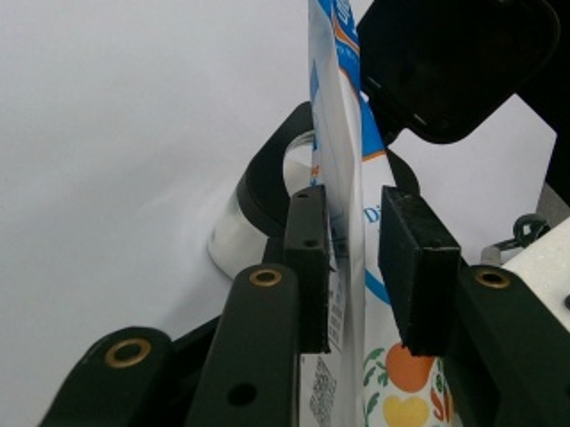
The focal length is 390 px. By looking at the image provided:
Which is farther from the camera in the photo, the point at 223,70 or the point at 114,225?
the point at 223,70

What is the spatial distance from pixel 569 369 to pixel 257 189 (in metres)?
0.118

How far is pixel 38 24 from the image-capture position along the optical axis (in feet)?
0.795

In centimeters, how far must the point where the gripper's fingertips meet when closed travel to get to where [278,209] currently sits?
4.5

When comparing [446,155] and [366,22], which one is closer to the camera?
[366,22]

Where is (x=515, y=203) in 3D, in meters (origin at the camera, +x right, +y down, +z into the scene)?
(0.218, -0.009, 0.347)

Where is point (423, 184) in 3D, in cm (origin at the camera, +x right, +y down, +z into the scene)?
(11.3, -2.4, 30.9)

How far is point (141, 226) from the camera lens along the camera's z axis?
0.211 metres

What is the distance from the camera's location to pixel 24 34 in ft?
0.774

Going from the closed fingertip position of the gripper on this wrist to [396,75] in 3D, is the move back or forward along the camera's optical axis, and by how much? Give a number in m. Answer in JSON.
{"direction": "forward", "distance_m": 0.067}

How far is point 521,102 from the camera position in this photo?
435mm

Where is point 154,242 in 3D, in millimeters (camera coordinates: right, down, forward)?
(-69, 16, 210)

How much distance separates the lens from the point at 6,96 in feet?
0.708

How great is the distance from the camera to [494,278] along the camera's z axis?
6.8 centimetres

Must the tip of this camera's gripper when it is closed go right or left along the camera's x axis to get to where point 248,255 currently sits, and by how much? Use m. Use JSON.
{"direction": "left", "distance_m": 0.036}

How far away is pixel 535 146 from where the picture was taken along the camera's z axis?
15.95 inches

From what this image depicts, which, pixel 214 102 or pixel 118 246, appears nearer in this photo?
pixel 118 246

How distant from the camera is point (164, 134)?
9.48 inches

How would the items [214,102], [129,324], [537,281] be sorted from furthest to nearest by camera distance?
1. [214,102]
2. [129,324]
3. [537,281]

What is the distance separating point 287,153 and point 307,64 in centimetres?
18.3

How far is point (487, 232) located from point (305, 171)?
0.734 ft

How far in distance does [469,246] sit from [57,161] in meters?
0.285

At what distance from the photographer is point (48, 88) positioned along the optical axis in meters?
0.227

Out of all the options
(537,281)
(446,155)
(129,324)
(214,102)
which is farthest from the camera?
(446,155)

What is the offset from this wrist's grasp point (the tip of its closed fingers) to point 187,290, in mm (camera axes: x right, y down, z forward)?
(-69, 38, 95)

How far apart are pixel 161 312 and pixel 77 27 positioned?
0.615 ft

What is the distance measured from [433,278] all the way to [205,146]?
0.199m
